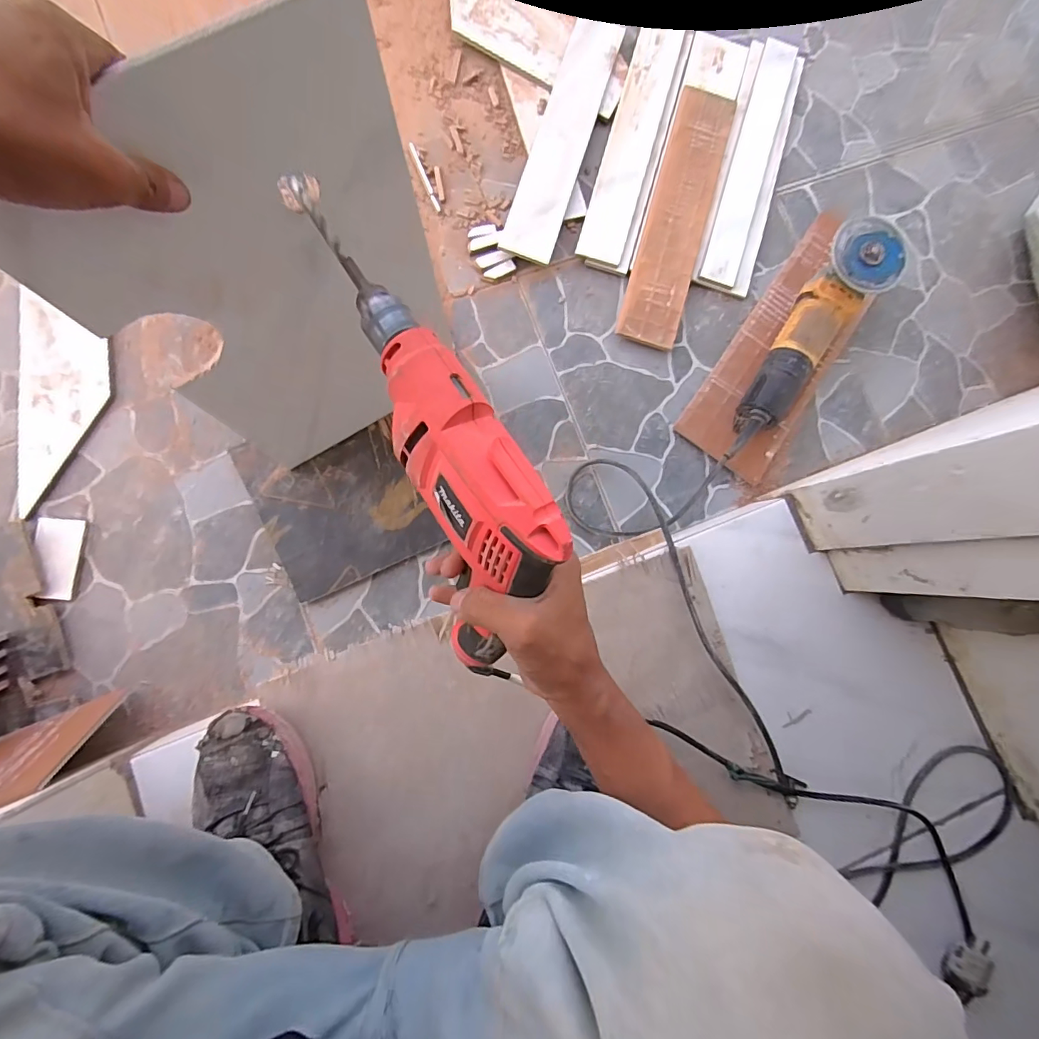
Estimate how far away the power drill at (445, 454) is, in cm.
33.1
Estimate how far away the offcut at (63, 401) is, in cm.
61.4
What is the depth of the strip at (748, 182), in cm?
71.2
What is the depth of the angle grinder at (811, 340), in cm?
63.4
